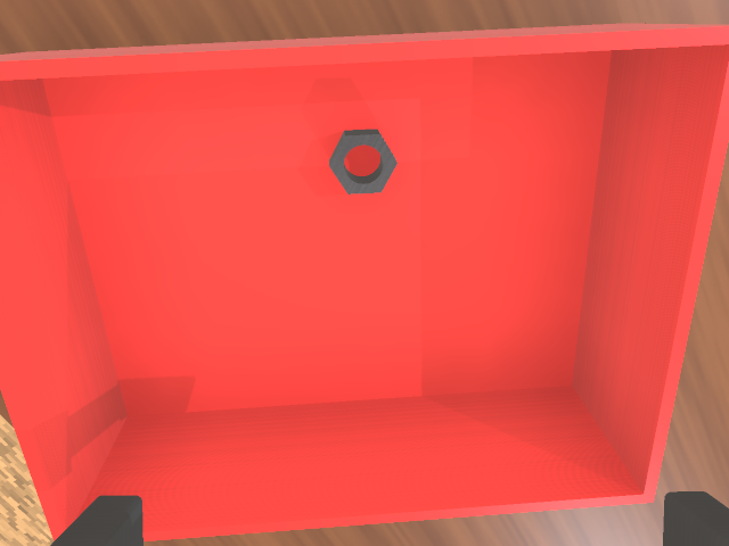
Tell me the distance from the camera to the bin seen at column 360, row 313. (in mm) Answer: 222
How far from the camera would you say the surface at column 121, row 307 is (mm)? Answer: 216
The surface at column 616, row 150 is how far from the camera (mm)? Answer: 190
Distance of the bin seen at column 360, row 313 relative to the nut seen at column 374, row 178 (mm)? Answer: 55
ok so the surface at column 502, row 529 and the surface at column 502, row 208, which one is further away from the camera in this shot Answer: surface at column 502, row 529
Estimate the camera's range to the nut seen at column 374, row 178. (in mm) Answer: 194
